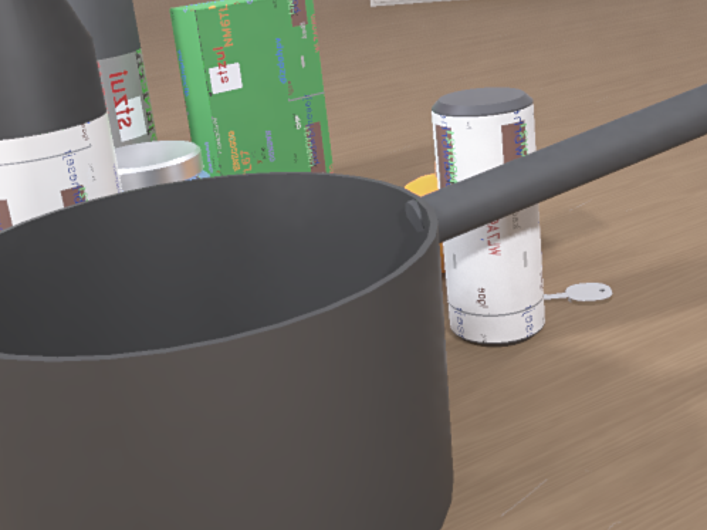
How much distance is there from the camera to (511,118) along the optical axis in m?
0.47

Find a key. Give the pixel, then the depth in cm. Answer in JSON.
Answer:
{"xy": [582, 294], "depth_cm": 56.2}

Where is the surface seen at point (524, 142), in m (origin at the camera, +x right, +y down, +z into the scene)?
(0.087, -0.062, 0.480)

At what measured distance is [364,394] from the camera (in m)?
0.32

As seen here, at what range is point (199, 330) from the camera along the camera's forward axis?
1.616 ft

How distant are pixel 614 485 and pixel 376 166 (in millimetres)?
544

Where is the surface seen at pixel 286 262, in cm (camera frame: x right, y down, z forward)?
(-3.4, -0.2, 47.8)

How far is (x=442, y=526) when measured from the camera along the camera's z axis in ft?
1.24

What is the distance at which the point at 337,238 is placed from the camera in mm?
460

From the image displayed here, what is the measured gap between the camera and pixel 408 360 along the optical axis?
0.34m

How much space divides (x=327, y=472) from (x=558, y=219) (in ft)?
1.40

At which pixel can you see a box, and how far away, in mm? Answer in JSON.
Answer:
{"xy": [254, 83], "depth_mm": 672}

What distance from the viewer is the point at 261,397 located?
11.73 inches

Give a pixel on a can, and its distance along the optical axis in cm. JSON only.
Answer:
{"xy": [503, 247], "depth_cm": 49.3}

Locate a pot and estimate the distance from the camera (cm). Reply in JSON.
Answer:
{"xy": [237, 429], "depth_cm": 29.9}

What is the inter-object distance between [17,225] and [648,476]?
293 mm

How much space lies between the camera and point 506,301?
19.84 inches
